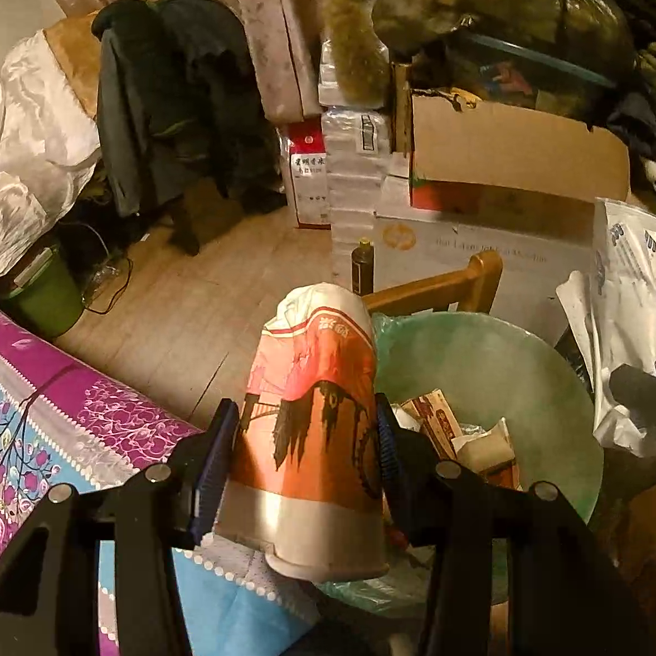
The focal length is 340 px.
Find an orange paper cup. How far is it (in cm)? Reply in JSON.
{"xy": [315, 424], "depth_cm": 7.8}
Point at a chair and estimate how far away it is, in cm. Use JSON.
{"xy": [441, 285], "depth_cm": 34.3}
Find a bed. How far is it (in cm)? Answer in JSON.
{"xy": [23, 430], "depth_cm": 28.8}
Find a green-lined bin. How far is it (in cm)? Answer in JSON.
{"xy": [524, 369], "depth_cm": 28.0}
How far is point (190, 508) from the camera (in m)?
0.064
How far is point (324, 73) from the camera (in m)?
0.671
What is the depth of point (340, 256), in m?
1.085
